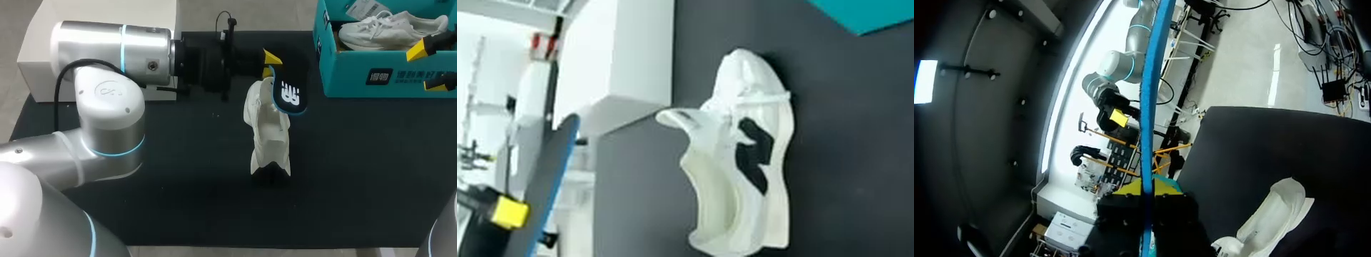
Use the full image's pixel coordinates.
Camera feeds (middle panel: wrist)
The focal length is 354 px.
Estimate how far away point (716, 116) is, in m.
0.439
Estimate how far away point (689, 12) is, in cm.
69.7
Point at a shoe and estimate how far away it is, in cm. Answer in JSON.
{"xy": [737, 174], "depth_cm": 41.6}
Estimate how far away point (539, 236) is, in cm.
25.3
